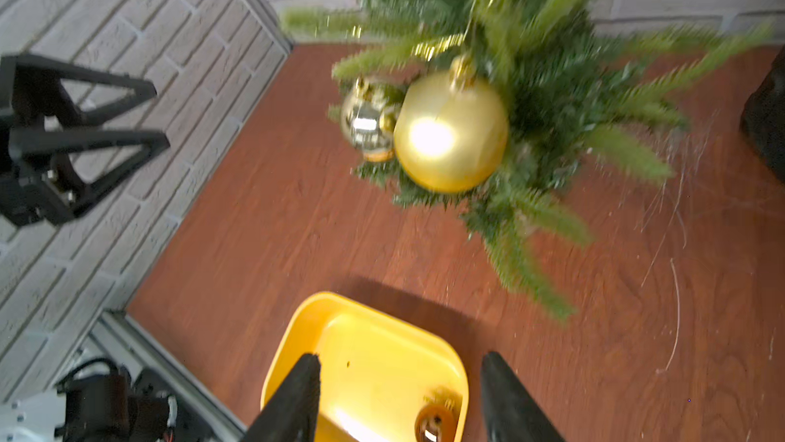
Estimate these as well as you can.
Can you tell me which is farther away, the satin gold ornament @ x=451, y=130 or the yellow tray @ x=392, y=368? the yellow tray
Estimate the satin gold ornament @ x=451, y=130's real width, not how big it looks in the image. 0.060 m
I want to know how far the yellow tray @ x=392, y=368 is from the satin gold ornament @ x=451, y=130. 0.365 m
